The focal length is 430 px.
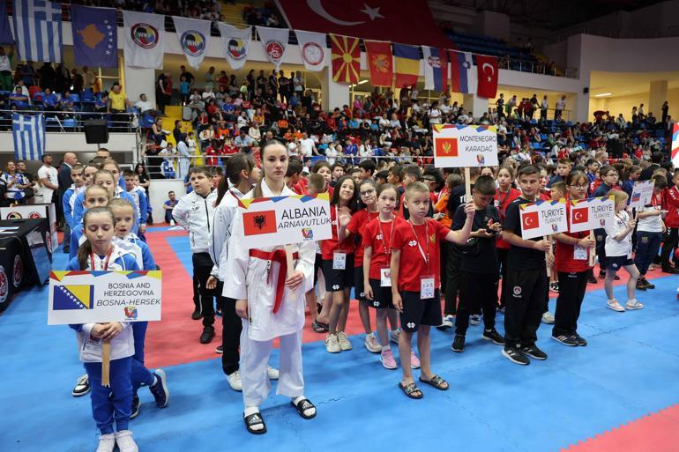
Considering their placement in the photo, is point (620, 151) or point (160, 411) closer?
point (160, 411)

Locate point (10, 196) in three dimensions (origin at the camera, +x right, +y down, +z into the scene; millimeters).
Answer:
(-8029, -731, 10578)

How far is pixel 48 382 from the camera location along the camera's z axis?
3764 mm

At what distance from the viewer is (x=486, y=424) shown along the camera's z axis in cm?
310

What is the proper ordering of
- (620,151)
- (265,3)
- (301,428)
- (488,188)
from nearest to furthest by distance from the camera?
(301,428) → (488,188) → (620,151) → (265,3)

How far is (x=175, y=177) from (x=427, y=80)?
494 inches

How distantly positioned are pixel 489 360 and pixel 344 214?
198 centimetres

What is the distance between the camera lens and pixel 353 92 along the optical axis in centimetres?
2280

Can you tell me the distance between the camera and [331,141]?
16500 mm

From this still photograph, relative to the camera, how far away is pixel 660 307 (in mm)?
5676

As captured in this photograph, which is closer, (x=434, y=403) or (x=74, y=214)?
(x=434, y=403)

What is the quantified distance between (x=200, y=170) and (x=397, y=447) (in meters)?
3.37

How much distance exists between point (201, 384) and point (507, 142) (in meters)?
20.1

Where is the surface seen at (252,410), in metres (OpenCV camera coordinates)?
(-0.62, 1.31, 3.09)

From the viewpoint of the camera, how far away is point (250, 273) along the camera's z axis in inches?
113

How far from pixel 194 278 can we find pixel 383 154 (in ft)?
41.3

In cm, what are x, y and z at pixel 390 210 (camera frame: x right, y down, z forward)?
(43, -14, 370)

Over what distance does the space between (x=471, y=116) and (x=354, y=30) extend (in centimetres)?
725

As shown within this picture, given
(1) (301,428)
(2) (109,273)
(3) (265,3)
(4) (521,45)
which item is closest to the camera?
(2) (109,273)

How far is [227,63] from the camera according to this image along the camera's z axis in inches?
746

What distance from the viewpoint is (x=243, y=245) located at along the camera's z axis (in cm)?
266

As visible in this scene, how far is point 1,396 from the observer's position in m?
3.54

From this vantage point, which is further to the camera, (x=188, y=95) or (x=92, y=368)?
(x=188, y=95)
